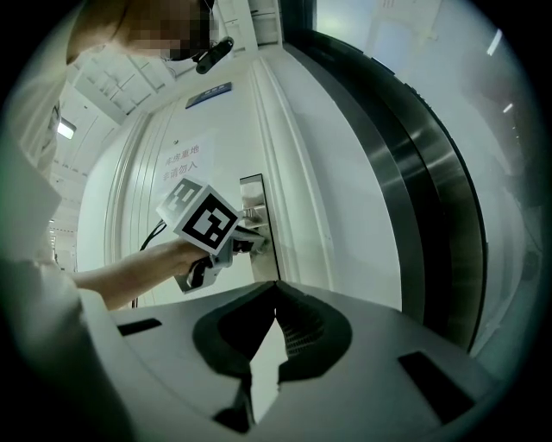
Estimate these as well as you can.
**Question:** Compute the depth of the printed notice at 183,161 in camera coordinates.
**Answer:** Its depth is about 44 cm.

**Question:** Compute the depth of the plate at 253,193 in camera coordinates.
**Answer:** Its depth is about 36 cm.

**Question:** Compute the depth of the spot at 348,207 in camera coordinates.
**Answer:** Its depth is about 30 cm.

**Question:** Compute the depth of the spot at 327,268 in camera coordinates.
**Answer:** Its depth is about 25 cm.

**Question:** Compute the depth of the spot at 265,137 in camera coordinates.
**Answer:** Its depth is about 37 cm.

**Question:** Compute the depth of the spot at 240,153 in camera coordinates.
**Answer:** Its depth is about 40 cm.

